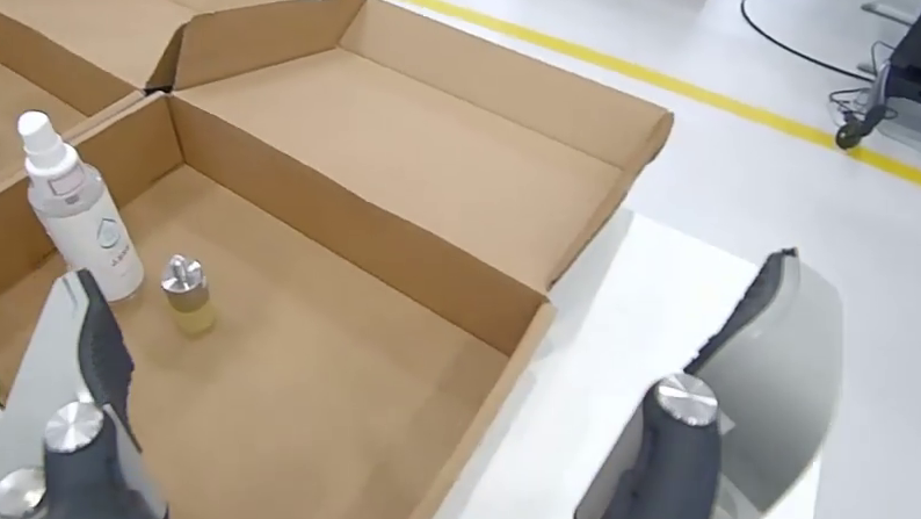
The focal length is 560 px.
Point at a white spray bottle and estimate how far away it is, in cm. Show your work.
Position in the image: (75, 214)
Endpoints: (40, 223), (108, 189)
Span in pixels = √((108 - 40)² + (223 - 189)²) = 76 px
Real span ≈ 4.1 cm
Distance = focal length · real span / span in pixels = 560 · 4.1 / 76 = 30.2 cm
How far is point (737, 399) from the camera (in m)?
0.083
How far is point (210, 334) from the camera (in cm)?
35.8
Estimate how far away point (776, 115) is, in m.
1.581
